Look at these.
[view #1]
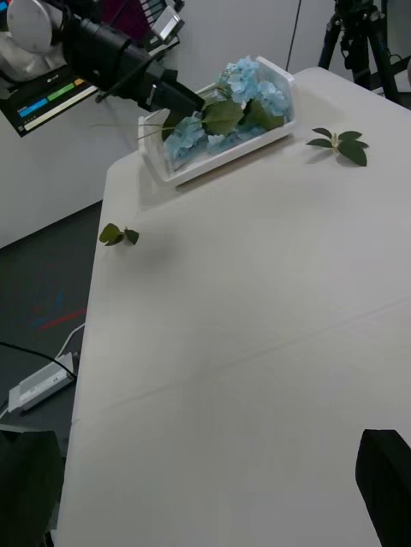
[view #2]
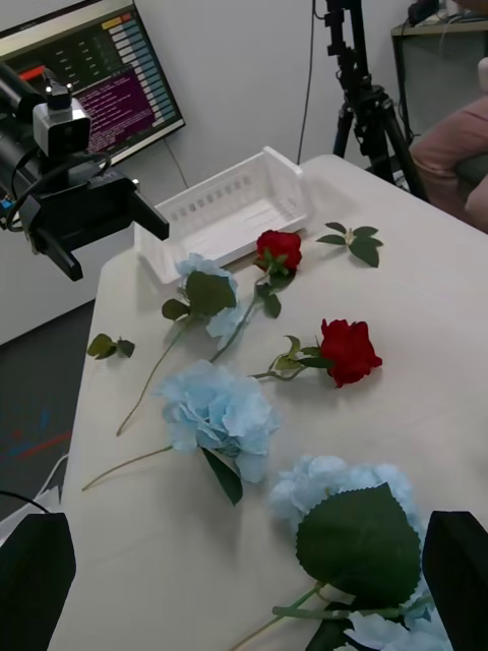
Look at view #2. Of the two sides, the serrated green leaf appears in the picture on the right.
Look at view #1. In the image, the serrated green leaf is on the right.
